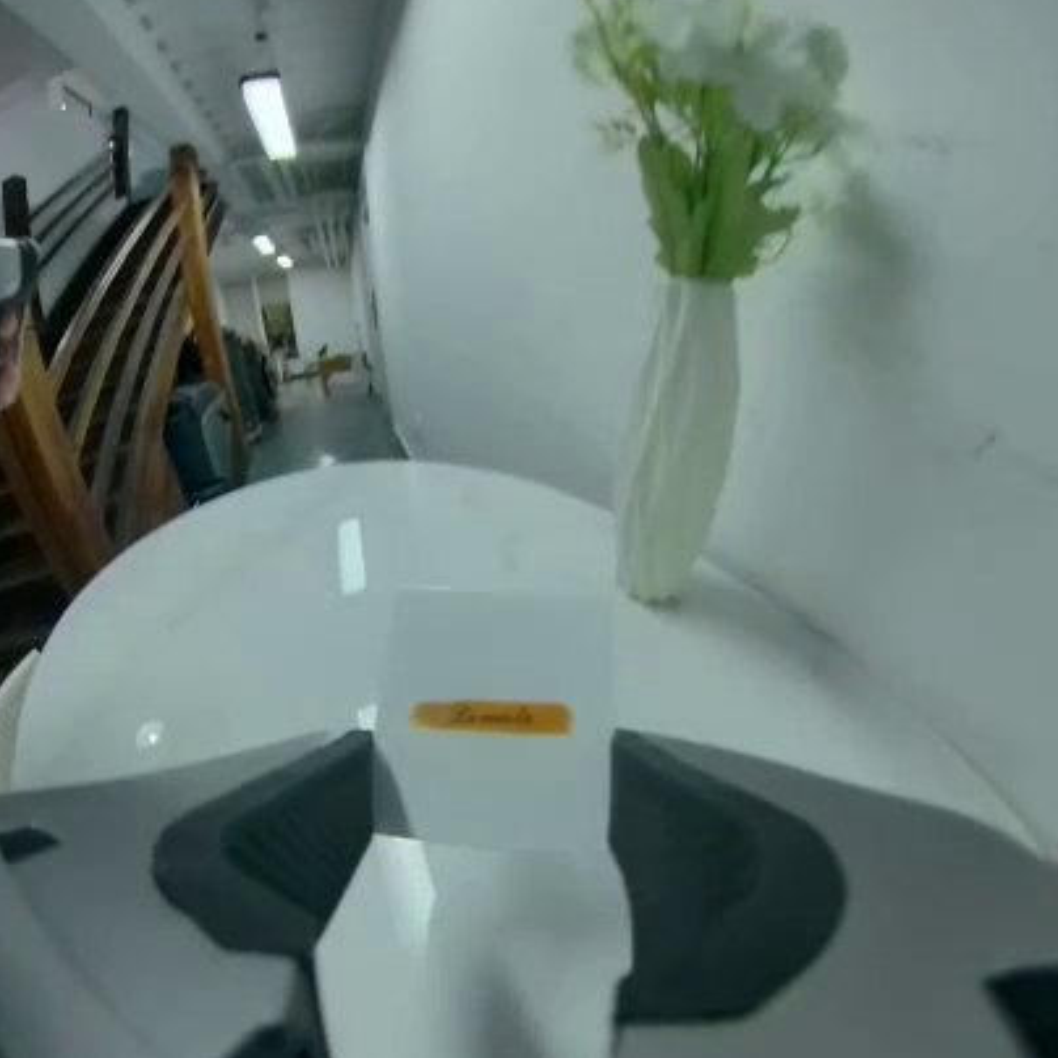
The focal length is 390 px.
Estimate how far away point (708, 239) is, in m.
0.15
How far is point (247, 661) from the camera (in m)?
0.24
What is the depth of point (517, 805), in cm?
8.9
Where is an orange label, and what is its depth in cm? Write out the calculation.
Pixel: (493, 713)
Opposite edges: (412, 714), (572, 721)
Span in pixels = √((572 − 412)² + (721 − 714)²) = 160 px
True span ≈ 4.2 cm
Depth = focal length × true span / span in pixels = 390 × 4.2 / 160 = 10.2 cm
